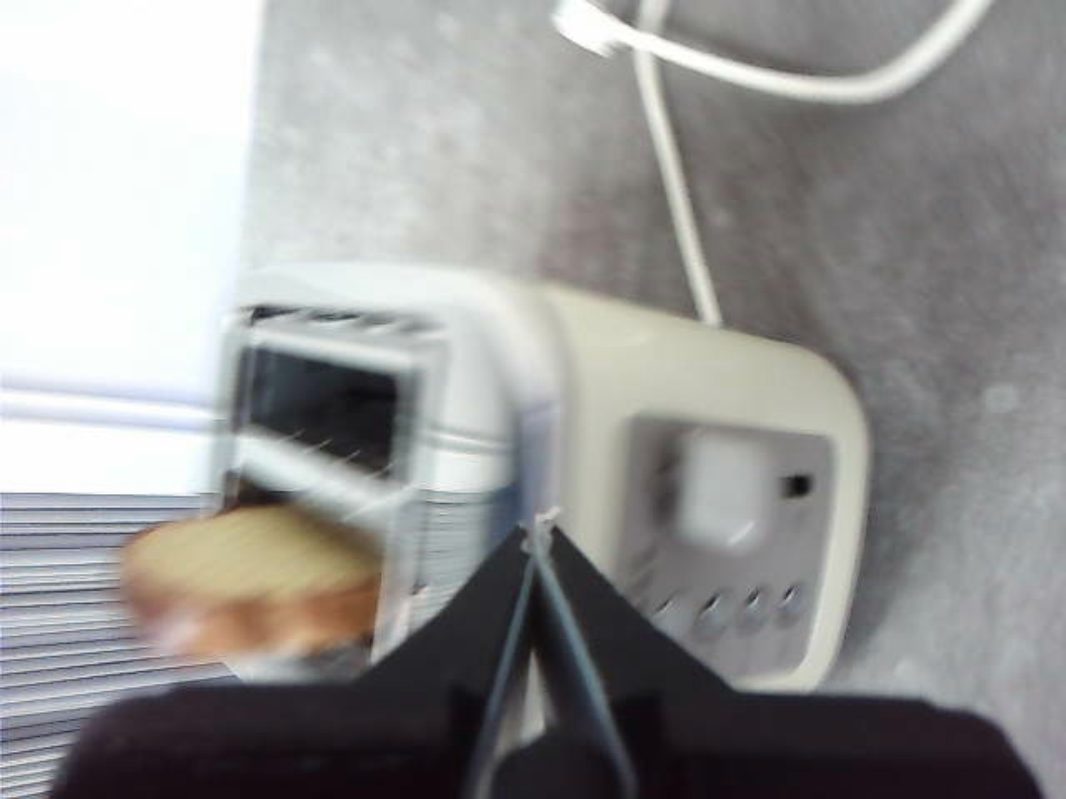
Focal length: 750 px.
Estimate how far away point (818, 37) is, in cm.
33.6
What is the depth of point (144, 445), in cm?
148.6
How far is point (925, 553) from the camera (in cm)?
28.5
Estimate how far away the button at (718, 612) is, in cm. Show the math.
Real size ≈ 1.7 cm
Edge pixels: (699, 638), (732, 594)
Apparent size = √((732 - 699)² + (638 - 594)²) = 55 px
Depth = focal length · real size / apparent size = 750 · 1.7 / 55 = 23.2 cm
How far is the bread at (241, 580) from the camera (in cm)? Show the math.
Real size ≈ 8.2 cm
Edge pixels: (122, 585), (378, 576)
Apparent size = √((378 - 122)² + (585 - 576)²) = 256 px
Depth = focal length · real size / apparent size = 750 · 8.2 / 256 = 24.0 cm
